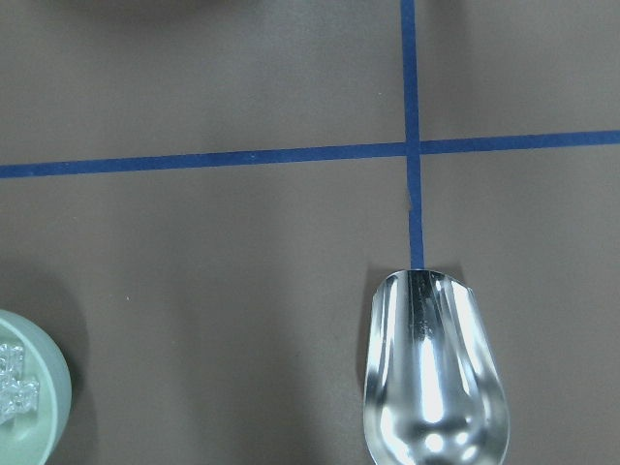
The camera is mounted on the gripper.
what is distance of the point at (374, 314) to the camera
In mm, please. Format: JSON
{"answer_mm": 328}

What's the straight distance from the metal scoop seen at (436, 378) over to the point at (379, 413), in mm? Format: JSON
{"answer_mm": 47}

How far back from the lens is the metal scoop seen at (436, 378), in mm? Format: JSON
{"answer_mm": 313}

